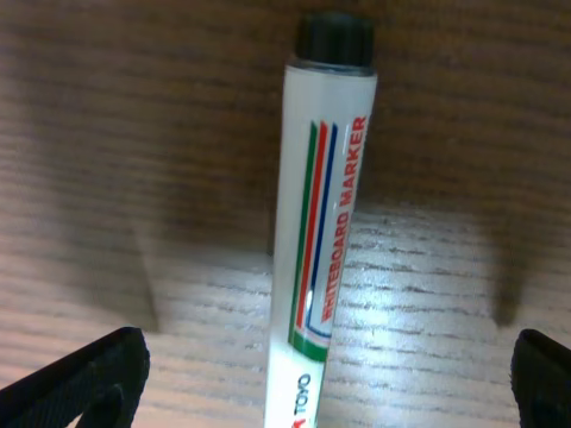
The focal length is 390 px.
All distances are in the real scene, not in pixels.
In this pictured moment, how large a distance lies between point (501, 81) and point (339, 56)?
33mm

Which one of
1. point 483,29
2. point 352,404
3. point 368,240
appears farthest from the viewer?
point 352,404

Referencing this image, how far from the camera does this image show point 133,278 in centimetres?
10.0

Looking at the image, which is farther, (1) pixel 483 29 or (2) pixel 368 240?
(2) pixel 368 240

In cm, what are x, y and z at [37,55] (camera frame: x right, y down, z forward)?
(-4.7, -3.1, 7.9)

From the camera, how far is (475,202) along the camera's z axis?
8.4 cm

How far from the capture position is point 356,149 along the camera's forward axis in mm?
68

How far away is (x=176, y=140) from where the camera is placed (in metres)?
0.084

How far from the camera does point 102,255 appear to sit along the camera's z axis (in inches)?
3.85

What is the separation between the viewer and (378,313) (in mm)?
99

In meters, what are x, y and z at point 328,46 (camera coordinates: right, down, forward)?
(0.008, -0.030, 0.068)

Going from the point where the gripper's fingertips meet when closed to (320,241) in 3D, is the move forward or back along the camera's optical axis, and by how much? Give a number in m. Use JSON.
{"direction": "back", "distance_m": 0.021}

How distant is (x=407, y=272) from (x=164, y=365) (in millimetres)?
73

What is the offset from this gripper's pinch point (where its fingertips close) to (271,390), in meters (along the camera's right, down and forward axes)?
(-0.012, 0.010, 0.002)

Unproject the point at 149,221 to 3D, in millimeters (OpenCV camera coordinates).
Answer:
(-31, 2, 92)

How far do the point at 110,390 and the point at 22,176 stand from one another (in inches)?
2.02

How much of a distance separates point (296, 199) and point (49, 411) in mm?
57

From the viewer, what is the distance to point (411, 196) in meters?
0.084

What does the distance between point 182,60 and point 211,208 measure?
3.2cm

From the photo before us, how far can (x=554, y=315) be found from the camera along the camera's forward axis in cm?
9.5

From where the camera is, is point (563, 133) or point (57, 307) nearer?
point (563, 133)

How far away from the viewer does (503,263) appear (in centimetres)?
9.0

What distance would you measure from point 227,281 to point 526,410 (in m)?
0.077

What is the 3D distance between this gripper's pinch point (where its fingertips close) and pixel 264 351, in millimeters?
19

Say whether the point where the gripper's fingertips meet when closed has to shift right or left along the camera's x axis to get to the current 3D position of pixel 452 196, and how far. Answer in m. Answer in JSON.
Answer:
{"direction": "right", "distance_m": 0.029}

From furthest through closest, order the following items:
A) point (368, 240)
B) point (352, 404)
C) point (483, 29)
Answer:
point (352, 404)
point (368, 240)
point (483, 29)
